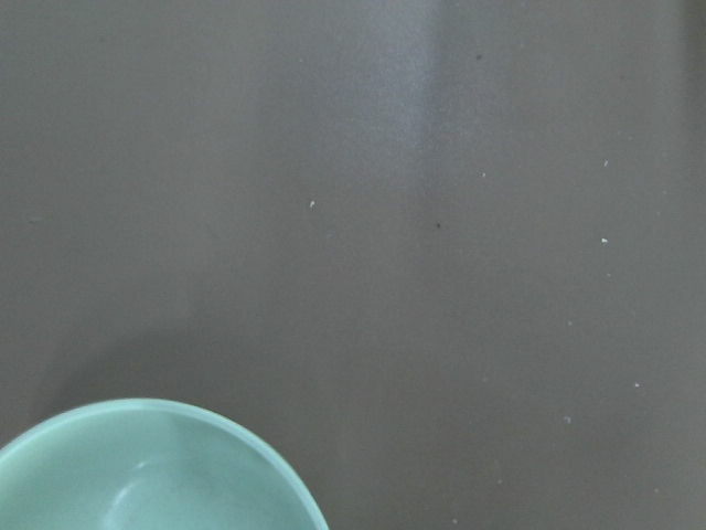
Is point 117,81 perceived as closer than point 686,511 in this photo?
No

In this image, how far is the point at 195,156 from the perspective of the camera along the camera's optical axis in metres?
0.240

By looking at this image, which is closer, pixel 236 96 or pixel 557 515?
pixel 557 515

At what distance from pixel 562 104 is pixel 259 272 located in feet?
0.534

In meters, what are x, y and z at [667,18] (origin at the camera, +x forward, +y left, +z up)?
(0.250, -0.155, 0.121)

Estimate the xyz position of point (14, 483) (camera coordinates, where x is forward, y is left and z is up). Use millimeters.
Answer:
(170, 114, -74)

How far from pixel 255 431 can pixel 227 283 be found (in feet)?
0.215

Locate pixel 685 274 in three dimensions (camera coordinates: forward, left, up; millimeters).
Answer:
(229, -149, -5)

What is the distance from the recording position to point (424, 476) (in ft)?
0.706

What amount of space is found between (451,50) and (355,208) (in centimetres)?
9.2

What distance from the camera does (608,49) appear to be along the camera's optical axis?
247 mm

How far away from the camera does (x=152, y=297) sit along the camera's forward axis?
22.8cm

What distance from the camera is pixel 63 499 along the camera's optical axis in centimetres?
18.9

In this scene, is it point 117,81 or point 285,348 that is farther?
point 117,81

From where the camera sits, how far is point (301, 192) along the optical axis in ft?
0.775

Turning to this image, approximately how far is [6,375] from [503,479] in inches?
8.65

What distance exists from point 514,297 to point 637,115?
0.107 m

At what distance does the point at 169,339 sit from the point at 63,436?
0.206 feet

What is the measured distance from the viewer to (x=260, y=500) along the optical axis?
0.196 metres

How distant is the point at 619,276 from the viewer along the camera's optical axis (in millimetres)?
229

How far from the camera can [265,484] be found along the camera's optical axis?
18.1 centimetres
